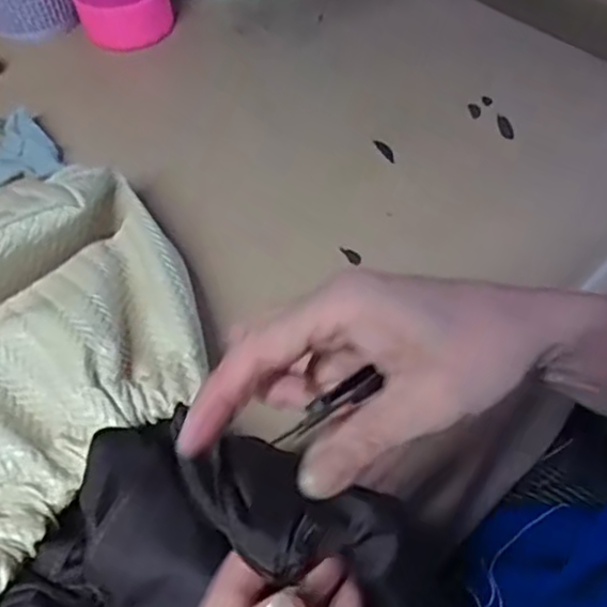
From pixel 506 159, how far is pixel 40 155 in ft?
1.135

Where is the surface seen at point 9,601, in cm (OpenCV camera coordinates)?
(-12.1, 12.5, 32.7)

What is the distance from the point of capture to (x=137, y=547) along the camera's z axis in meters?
0.317

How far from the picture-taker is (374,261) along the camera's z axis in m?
0.508

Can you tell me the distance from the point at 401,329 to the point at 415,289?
0.018 metres

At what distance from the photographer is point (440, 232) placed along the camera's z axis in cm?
50.4

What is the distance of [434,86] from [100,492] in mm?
404

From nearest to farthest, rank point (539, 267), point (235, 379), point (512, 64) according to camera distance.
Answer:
point (235, 379) → point (539, 267) → point (512, 64)

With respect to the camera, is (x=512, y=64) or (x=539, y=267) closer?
(x=539, y=267)

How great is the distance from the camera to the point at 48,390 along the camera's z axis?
394mm

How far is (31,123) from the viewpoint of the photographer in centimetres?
56.7

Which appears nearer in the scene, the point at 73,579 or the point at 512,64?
the point at 73,579

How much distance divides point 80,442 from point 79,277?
0.112 metres

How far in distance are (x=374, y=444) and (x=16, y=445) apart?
0.661 ft

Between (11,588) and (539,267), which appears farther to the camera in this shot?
(539,267)

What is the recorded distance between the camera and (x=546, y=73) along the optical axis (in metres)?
0.581

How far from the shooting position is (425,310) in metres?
0.257

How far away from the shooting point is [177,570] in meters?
0.313

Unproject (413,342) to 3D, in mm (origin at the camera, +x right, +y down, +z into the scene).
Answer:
(41, 14, 254)

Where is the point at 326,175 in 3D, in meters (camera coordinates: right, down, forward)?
(0.022, -0.105, 0.578)

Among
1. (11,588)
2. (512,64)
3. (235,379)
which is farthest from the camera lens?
(512,64)

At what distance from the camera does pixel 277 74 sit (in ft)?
2.006

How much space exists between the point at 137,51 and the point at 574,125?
39.0 centimetres
